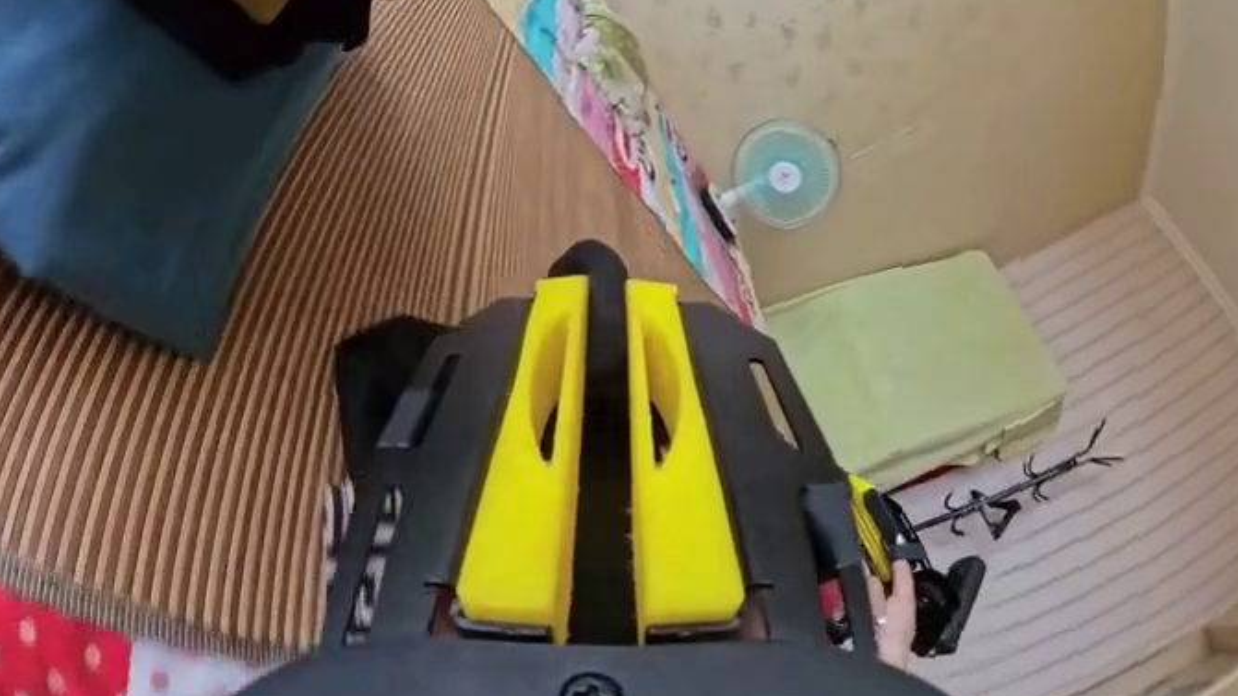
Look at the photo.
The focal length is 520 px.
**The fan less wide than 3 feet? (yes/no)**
Yes.

